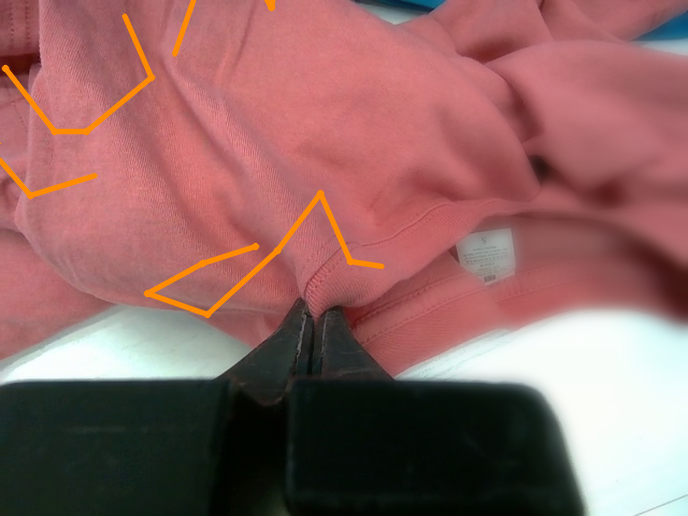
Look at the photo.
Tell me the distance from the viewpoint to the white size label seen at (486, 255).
Approximately 19.6 cm.

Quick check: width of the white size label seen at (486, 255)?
Approximately 2.7 cm.

